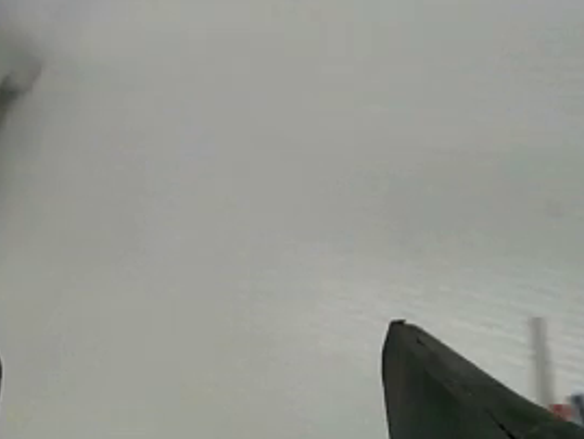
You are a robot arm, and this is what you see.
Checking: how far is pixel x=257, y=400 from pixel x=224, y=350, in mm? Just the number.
27

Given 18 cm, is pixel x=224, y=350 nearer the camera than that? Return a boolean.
False

